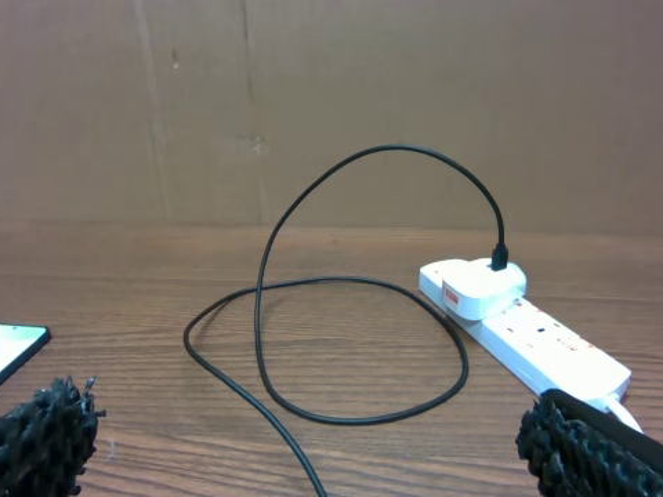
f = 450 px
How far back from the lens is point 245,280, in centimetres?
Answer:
About 50.7 cm.
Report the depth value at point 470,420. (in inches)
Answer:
Somewhere near 12.7 in.
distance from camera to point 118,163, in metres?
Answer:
Looks like 0.638 m.
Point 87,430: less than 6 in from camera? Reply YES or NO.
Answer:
YES.
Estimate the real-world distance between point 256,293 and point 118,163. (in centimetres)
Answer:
It's about 32.5 cm.
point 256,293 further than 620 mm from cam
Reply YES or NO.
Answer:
NO.
